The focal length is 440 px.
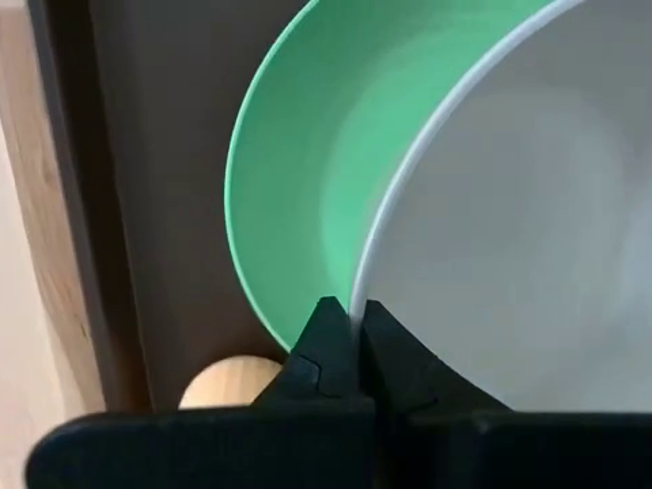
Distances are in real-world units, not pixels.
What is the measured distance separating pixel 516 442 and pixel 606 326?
17.2cm

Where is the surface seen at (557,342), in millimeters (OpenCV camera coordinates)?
(94, 40, 178)

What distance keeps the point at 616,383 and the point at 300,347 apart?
0.154 metres

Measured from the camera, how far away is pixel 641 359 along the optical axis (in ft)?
0.562

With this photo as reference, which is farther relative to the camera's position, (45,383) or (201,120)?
(45,383)

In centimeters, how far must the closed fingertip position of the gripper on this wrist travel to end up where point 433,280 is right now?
5.6

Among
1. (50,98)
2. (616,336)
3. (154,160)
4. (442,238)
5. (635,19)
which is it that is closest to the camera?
(635,19)

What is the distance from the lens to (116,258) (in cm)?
25.1

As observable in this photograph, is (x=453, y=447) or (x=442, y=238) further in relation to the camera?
(x=442, y=238)

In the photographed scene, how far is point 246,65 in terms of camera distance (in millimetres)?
234

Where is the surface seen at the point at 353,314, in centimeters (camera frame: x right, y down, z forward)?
(0.6, 1.5, 9.7)

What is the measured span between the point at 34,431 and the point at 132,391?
81 millimetres

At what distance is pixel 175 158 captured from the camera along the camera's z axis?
0.244 metres

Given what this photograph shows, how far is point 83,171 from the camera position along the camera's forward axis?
0.744ft

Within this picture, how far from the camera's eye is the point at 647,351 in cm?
17.1

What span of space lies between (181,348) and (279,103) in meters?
0.165

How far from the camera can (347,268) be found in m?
0.267

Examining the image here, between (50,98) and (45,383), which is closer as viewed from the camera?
(50,98)

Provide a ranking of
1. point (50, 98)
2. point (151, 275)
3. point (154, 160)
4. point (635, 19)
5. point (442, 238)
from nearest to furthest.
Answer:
point (635, 19)
point (442, 238)
point (50, 98)
point (154, 160)
point (151, 275)

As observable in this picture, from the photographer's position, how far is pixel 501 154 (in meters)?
0.156

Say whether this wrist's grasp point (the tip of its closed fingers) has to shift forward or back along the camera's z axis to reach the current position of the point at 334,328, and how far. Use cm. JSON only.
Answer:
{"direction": "back", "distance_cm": 2.1}

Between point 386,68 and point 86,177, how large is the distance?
16.8cm

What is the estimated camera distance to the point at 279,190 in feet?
0.776

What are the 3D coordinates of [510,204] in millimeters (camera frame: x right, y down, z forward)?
(70, -15, 167)

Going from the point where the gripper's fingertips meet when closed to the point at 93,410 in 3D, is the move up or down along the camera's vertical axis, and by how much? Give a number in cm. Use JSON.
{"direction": "down", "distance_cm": 9.1}

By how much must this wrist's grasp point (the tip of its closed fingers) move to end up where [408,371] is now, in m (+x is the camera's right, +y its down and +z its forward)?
(0.004, 0.001, -0.038)

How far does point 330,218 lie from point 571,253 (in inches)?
4.98
